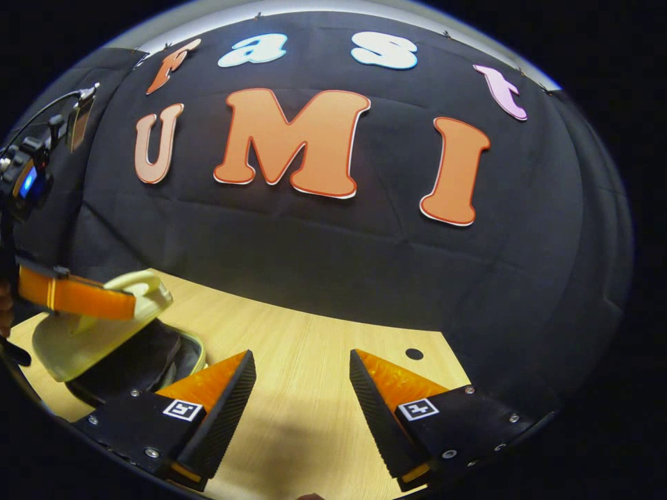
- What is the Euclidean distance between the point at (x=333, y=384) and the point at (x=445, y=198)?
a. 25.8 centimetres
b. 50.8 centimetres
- b.
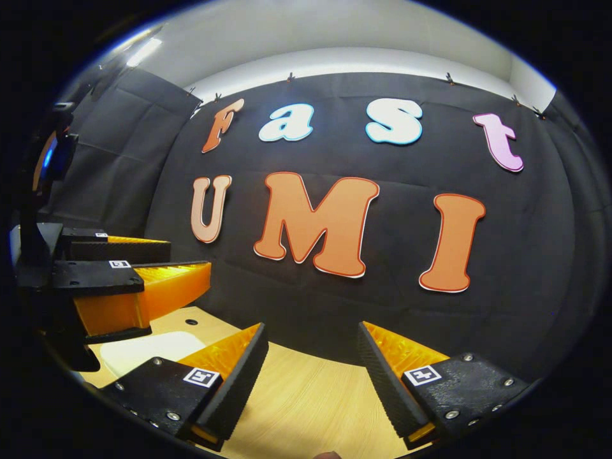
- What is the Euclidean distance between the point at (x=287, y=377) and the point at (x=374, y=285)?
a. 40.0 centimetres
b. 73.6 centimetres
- a.
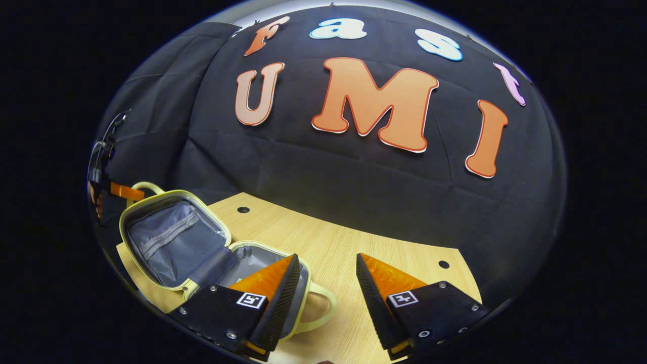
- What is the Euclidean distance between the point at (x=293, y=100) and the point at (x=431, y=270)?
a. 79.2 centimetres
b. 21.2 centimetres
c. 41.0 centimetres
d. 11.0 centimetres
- a.
